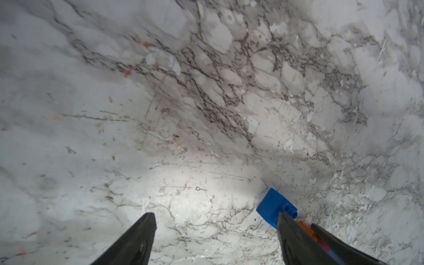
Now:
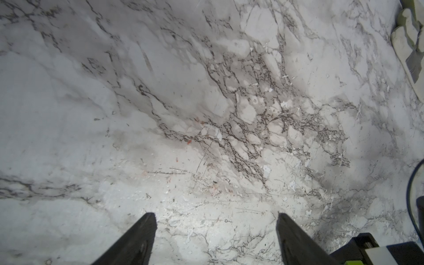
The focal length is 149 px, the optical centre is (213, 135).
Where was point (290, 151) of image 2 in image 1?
[286, 98]
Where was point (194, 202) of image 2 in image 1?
[146, 162]
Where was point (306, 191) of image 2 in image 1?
[309, 154]
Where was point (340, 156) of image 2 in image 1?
[355, 110]
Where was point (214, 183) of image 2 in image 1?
[175, 137]
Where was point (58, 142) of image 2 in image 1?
out of view
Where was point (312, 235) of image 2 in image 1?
[317, 209]
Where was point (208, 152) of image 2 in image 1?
[161, 90]
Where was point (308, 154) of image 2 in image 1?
[311, 104]
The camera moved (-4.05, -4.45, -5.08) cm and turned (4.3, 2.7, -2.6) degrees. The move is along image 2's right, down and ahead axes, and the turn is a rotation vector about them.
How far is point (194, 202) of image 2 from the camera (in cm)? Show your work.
Same point in image 1: (146, 162)
Lens distortion: small
Without the rotation = (146, 162) rotated by (-4.3, -2.7, 2.6) degrees = (135, 171)
Shift in x = 135 - 194 = -59 px
Pixels from centre = 135 - 213 = -78 px
Depth = (focal length * move right - pixels from centre * move ahead) / shift = (149 * (-4.05) - (-78) * (-5.08)) / (-59) = (-603.45 - 396.24) / (-59) = -999.69 / (-59) = 16.9 cm
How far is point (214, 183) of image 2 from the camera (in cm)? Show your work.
Same point in image 1: (175, 137)
Lens distortion: small
Without the rotation = (175, 137) rotated by (-4.3, -2.7, 2.6) degrees = (167, 146)
Shift in x = 167 - 214 = -47 px
Pixels from centre = 167 - 213 = -46 px
Depth = (focal length * move right - pixels from centre * move ahead) / shift = (149 * (-4.05) - (-46) * (-5.08)) / (-47) = (-603.45 - 233.68) / (-47) = -837.13 / (-47) = 17.8 cm
